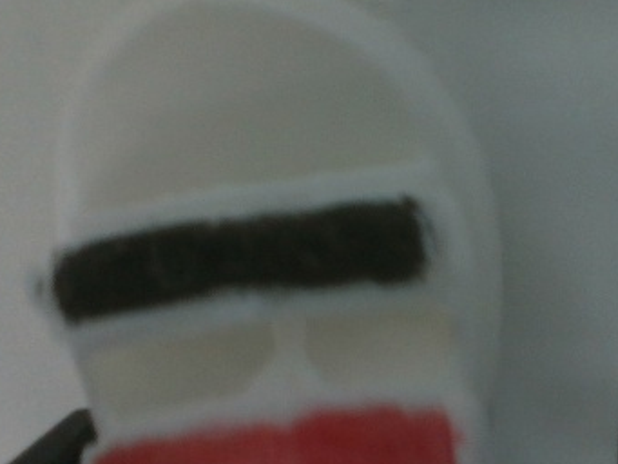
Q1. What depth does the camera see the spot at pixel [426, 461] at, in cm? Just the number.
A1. 8.2

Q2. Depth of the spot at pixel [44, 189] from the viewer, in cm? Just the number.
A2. 12.2

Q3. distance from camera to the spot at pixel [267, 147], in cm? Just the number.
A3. 11.1

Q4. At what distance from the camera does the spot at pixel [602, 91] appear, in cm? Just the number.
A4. 11.4

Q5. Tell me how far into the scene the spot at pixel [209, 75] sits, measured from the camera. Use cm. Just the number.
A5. 11.1

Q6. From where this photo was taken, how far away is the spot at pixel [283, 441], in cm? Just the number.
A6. 8.5

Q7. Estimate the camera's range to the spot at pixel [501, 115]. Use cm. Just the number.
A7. 11.5

